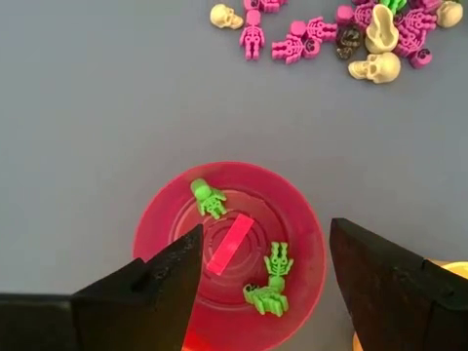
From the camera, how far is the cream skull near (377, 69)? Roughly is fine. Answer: It's 22 cm away.
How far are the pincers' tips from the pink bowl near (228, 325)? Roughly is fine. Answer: Distance is 14 cm.
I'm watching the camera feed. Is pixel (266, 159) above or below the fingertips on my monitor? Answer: Pixel (266, 159) appears above the fingertips in the picture.
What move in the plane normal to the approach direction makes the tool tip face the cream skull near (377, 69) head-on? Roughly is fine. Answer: The offset is 9 cm right and 5 cm up.
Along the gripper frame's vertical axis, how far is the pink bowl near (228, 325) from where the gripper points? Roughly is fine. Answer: The up/down offset of the pink bowl near (228, 325) from the tool axis, in the gripper's own frame, is 11 cm down.
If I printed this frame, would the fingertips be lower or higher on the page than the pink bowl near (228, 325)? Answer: In the frame, the fingertips appear higher than the pink bowl near (228, 325).
